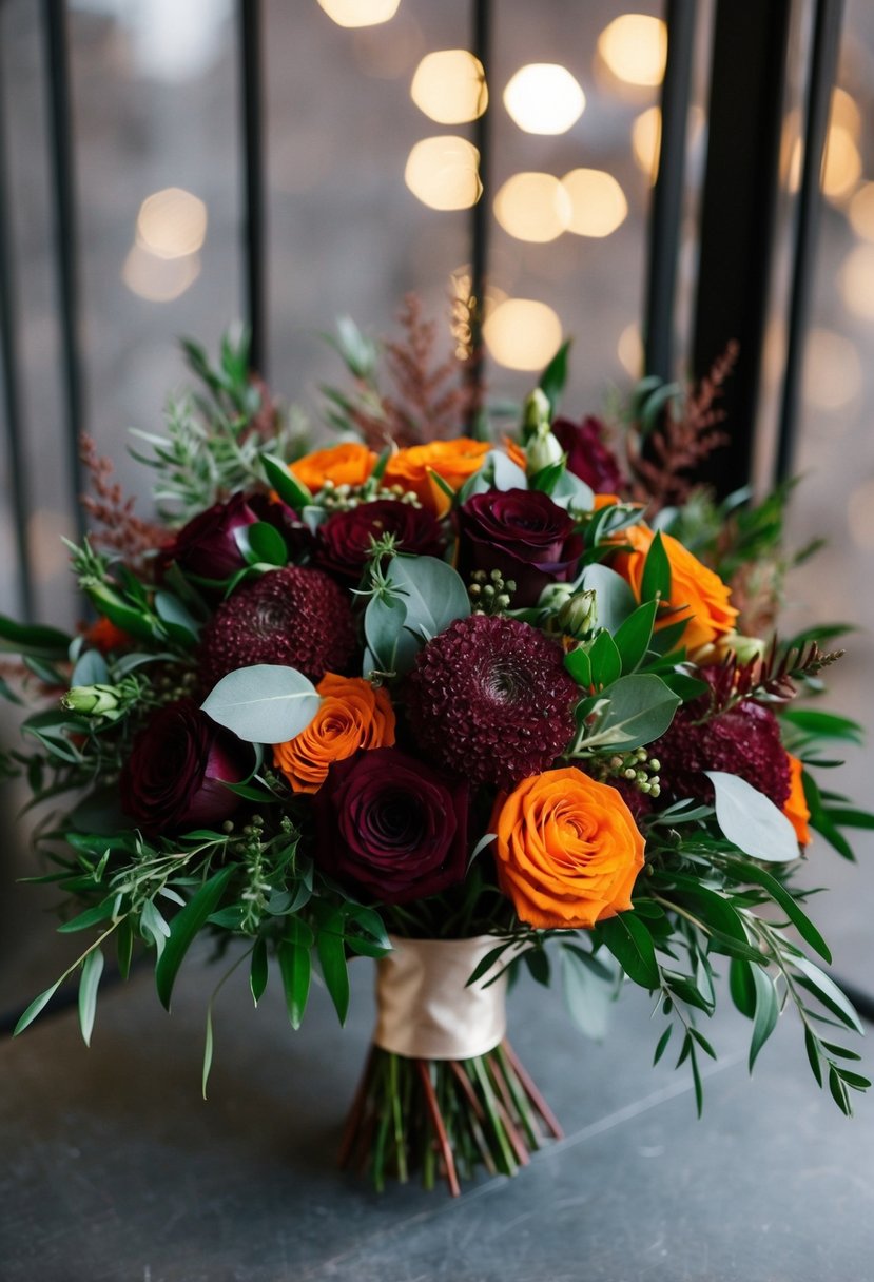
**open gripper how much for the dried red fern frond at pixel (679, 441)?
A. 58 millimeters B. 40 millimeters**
B. 40 millimeters

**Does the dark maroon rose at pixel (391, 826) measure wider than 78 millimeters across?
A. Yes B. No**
B. No

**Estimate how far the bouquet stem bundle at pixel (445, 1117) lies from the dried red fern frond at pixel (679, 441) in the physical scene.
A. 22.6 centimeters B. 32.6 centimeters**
B. 32.6 centimeters

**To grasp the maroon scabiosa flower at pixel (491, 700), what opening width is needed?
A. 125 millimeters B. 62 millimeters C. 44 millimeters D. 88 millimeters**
B. 62 millimeters

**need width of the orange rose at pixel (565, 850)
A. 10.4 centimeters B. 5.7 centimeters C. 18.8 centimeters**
B. 5.7 centimeters

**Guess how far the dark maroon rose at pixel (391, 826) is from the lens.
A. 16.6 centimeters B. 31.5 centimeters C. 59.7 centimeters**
C. 59.7 centimeters

